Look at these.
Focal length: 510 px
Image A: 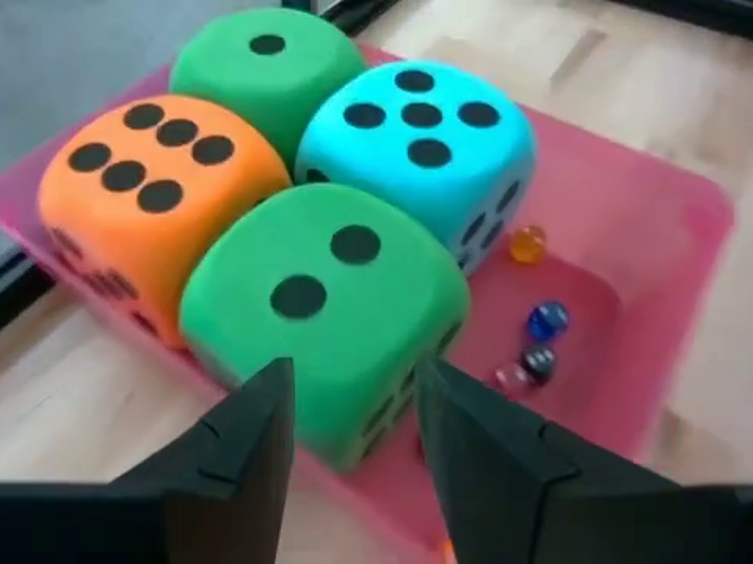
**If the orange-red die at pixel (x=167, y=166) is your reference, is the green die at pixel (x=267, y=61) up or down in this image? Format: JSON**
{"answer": "up"}

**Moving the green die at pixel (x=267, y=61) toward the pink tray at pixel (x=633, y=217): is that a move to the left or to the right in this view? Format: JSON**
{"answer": "right"}

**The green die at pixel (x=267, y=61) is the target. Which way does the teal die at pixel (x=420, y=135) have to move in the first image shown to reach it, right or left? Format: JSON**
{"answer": "left"}

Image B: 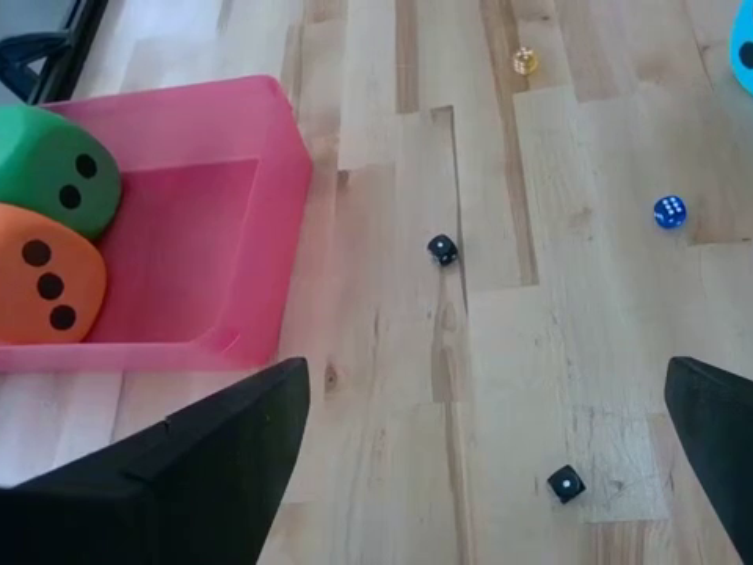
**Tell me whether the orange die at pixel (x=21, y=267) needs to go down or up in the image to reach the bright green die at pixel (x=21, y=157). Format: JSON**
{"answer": "up"}

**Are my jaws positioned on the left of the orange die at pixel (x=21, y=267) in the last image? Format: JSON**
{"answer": false}

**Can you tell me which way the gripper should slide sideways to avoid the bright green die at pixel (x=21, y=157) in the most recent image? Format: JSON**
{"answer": "right"}

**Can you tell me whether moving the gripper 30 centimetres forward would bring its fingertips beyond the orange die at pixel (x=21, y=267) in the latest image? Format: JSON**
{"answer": true}

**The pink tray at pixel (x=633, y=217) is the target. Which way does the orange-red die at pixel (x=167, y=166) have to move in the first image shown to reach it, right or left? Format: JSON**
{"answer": "right"}

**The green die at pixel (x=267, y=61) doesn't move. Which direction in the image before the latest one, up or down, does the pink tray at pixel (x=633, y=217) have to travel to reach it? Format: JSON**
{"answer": "up"}

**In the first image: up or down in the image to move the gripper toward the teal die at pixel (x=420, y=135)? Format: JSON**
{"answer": "up"}

